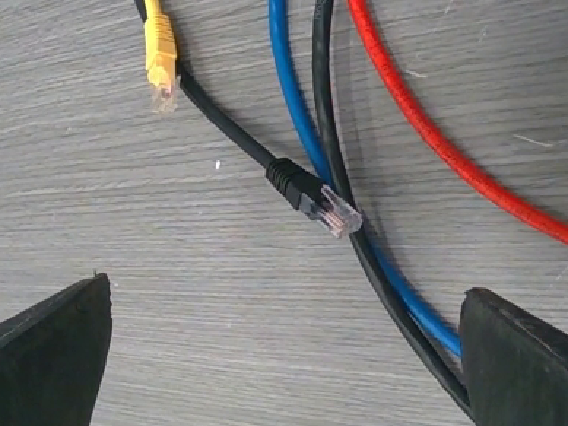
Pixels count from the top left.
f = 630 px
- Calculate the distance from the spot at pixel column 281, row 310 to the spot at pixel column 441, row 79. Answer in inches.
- 4.6 inches
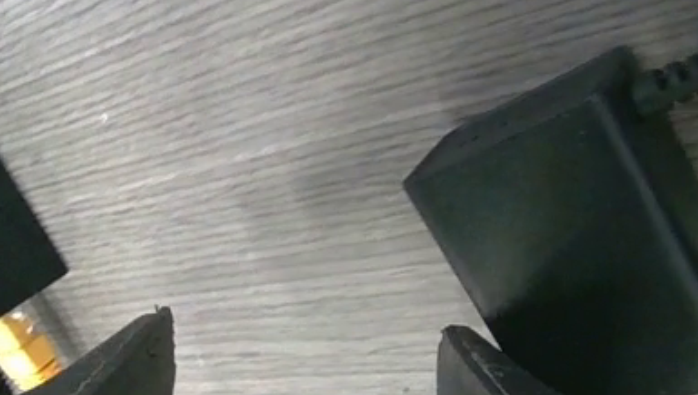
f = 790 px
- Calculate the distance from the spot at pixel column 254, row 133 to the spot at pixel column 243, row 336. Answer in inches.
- 2.2 inches
